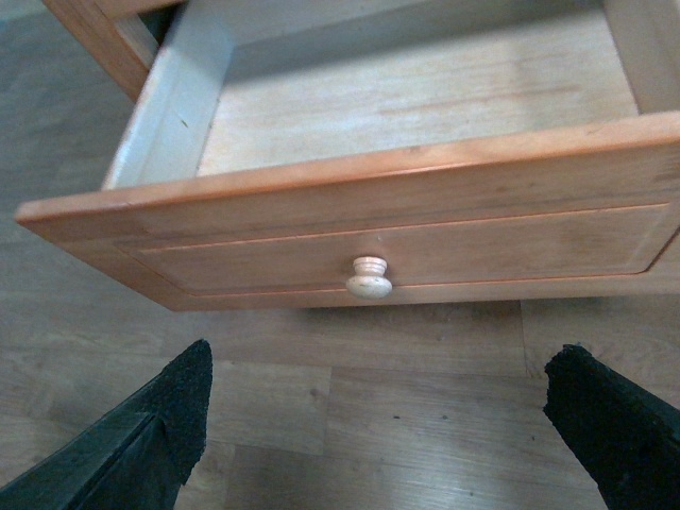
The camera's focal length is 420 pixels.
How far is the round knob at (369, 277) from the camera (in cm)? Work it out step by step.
True size ≈ 2.2 cm
Opposite edges: (369, 257), (369, 299)
Size in the image = 299 - 257 = 42 px
Depth = focal length * true size / size in the image = 420 * 2.2 / 42 = 22.0 cm
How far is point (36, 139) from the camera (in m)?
1.049
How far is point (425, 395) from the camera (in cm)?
50.2
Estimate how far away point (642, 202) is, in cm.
17.1
